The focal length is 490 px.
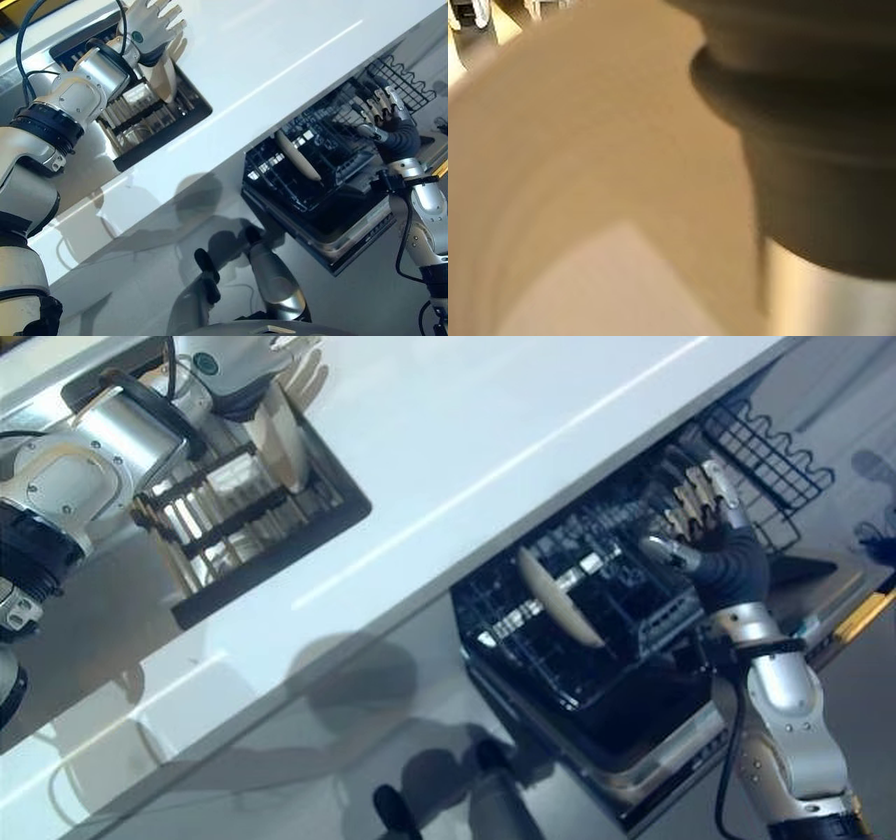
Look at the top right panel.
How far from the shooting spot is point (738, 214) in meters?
0.142

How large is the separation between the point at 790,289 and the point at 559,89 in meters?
0.072

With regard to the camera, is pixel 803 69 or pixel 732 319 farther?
pixel 732 319

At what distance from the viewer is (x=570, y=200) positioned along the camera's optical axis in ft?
0.444

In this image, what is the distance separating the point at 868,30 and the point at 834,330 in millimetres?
49

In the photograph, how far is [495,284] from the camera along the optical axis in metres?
0.129

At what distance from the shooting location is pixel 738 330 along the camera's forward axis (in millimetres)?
143

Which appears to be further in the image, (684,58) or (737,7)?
(684,58)

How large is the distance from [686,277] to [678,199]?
0.074 ft

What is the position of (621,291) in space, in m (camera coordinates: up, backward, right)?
(-0.036, -0.142, -0.015)

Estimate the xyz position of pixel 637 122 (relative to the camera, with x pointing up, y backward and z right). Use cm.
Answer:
(1.2, -13.4, -1.0)

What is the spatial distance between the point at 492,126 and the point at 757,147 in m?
0.070

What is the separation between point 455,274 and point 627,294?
0.049 meters

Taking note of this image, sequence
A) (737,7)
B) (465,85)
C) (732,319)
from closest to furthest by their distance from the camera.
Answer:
(737,7) → (465,85) → (732,319)

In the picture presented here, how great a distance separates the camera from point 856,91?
6.2 cm

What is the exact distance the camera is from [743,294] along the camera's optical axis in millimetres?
143

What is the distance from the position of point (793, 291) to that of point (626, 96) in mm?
68

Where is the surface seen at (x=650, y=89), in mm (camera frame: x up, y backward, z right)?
(21, -130, -6)

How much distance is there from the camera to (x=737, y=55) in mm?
65

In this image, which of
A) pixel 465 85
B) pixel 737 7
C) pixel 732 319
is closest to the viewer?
pixel 737 7

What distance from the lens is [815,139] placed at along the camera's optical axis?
0.064m

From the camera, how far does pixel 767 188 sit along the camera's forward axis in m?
0.075

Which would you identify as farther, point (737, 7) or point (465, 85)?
point (465, 85)
